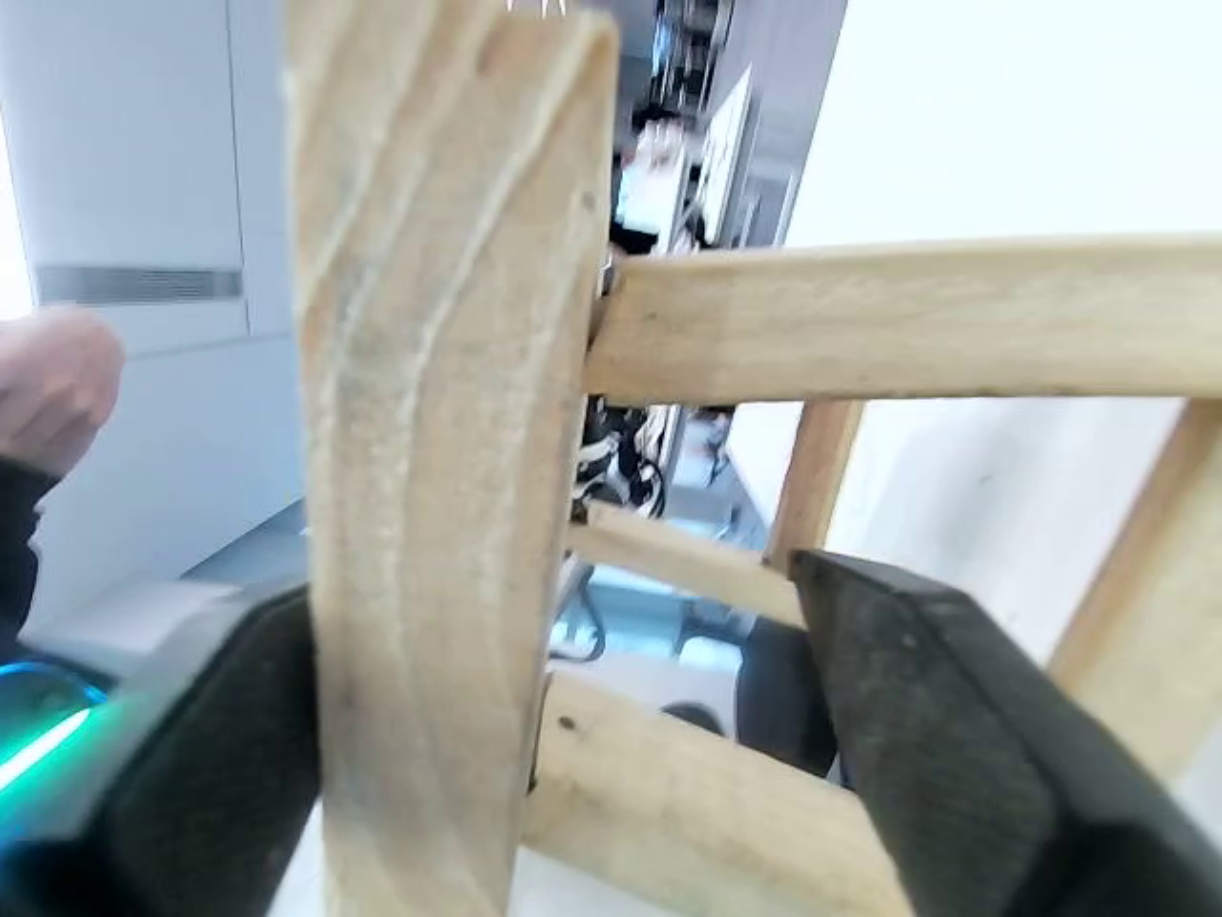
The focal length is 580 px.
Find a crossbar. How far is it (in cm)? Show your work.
Position in the image: (917, 316)
Endpoints: (902, 246), (903, 395)
Size in the image = √((903 - 902)² + (395 - 246)²) = 149 px
Real size ≈ 2.0 cm
Depth = focal length · real size / size in the image = 580 · 2.0 / 149 = 7.8 cm
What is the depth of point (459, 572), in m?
0.069
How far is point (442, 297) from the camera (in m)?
0.064
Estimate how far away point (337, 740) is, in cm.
7.5
